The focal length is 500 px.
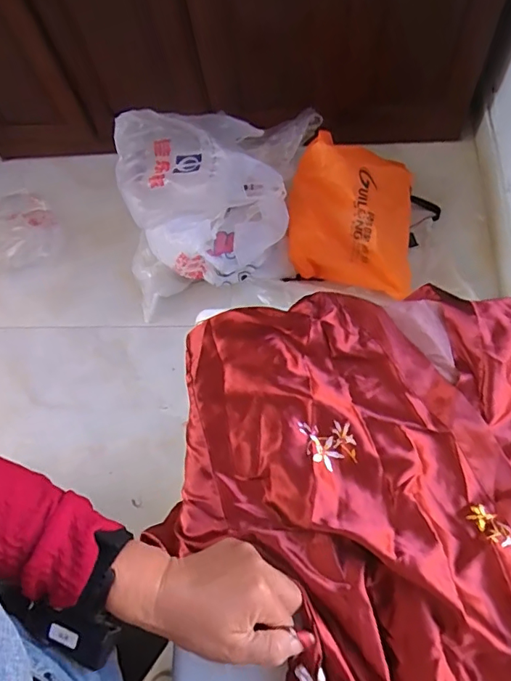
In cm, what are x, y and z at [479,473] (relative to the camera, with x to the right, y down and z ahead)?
(20.7, 12.3, 46.0)

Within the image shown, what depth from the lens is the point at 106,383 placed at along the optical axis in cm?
140.3

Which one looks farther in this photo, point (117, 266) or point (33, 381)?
point (117, 266)

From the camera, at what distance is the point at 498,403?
18.70 inches

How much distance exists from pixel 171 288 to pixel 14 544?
1086 millimetres

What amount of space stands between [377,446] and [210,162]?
40.46 inches

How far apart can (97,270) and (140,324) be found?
0.917 feet

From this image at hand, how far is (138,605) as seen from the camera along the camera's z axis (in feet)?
1.216

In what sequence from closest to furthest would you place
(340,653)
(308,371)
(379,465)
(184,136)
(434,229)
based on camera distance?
(340,653), (379,465), (308,371), (184,136), (434,229)

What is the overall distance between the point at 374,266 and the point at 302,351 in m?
0.924

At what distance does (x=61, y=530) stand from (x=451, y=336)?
401 millimetres

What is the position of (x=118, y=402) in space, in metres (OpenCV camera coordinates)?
(-0.383, 0.174, 1.394)

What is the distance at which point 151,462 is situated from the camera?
1.362 m

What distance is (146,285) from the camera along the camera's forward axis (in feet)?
4.673

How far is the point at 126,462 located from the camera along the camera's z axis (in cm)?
136.2

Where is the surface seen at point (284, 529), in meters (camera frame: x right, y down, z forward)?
(0.026, 0.174, 0.458)

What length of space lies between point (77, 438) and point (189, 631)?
3.590 feet

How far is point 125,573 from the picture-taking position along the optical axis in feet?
1.235

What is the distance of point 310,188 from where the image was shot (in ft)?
4.531

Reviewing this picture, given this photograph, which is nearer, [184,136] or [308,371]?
[308,371]

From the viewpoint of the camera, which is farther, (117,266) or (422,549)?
(117,266)

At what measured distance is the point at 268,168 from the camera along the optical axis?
1346 mm

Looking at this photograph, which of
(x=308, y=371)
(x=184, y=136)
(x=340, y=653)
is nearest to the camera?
(x=340, y=653)
